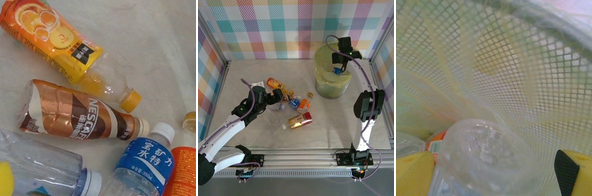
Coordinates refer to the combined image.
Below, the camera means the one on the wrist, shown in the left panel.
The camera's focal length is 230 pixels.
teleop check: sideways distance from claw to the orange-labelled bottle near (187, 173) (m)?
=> Looks like 0.077m to the right.
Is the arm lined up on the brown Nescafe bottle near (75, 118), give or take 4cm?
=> nope
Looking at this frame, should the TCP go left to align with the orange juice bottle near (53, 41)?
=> yep
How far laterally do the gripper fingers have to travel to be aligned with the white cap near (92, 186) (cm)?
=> Just about 3.5cm to the left.
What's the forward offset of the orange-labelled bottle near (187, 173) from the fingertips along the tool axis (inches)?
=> 5.5in ahead.
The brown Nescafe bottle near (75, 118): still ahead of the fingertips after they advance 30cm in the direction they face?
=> nope
